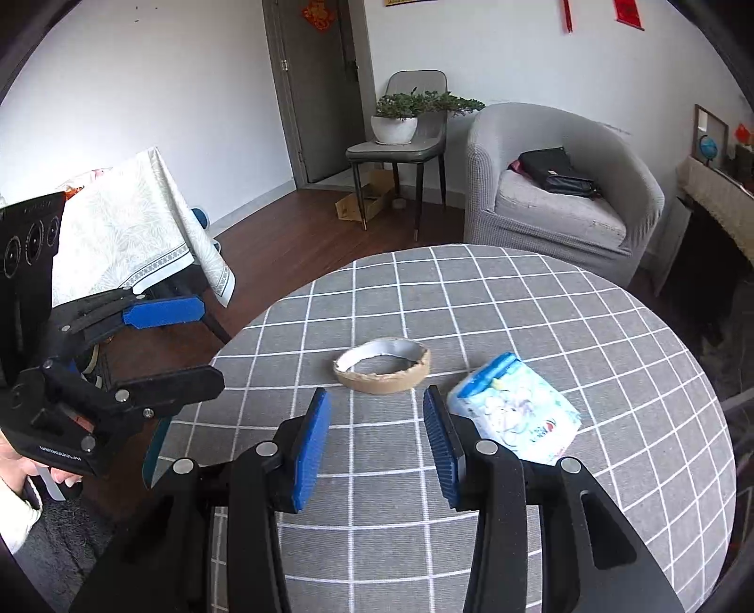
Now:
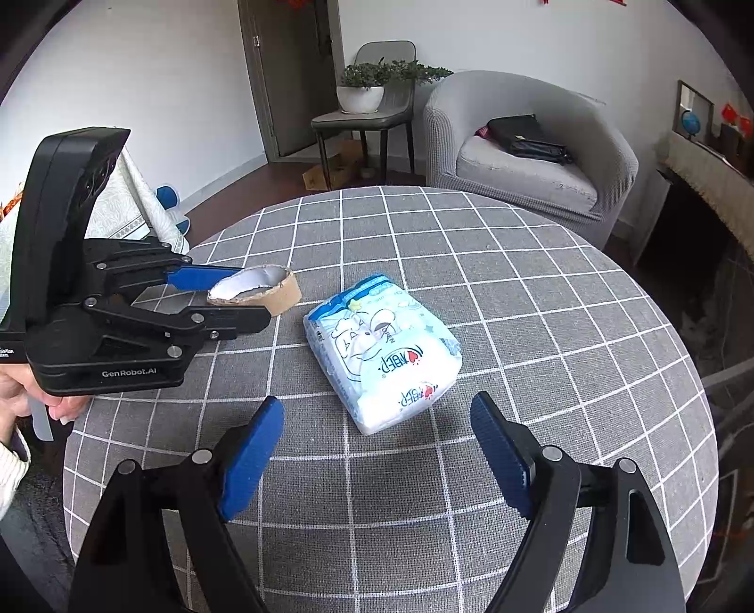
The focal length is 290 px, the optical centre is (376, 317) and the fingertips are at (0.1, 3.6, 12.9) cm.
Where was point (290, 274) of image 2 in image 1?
[426, 352]
